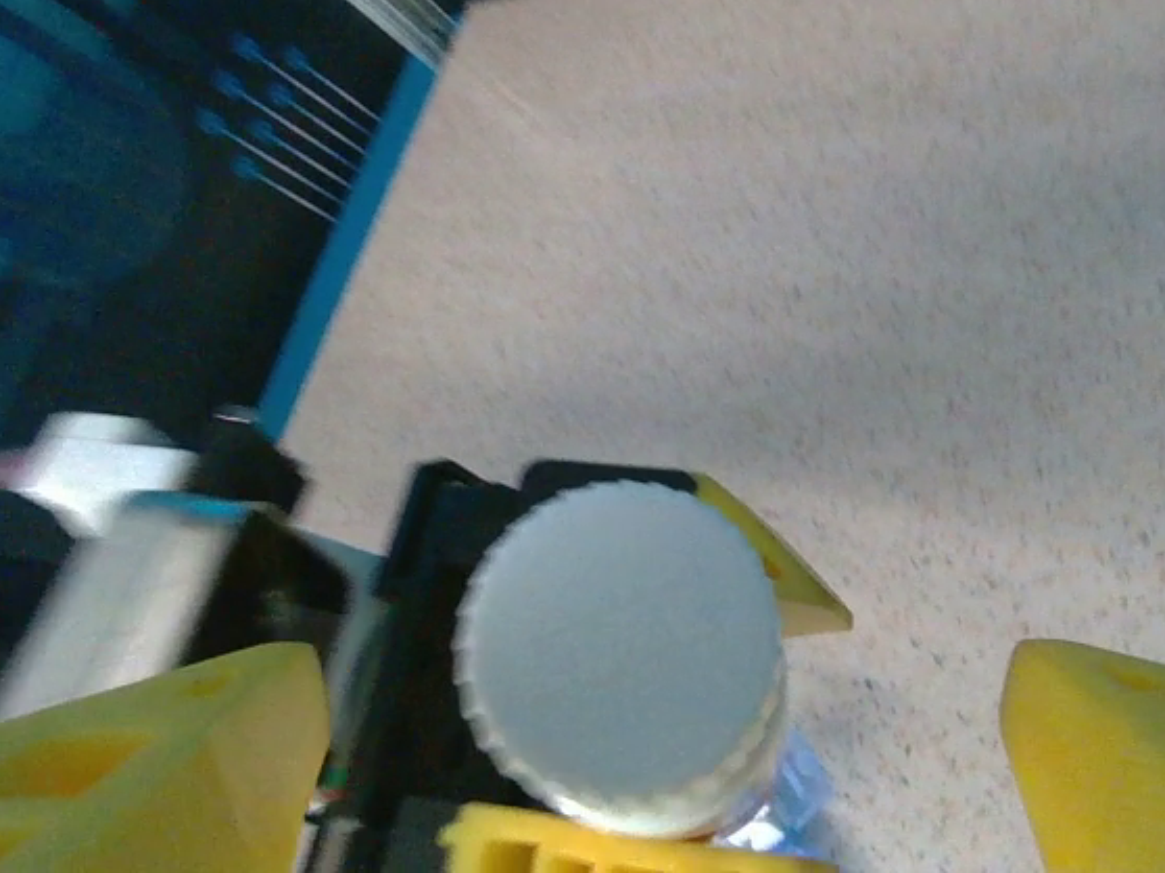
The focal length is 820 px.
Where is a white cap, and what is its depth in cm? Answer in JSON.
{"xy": [621, 665], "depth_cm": 10.2}
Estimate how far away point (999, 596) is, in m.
0.333
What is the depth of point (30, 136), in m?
0.582
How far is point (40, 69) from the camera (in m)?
0.583
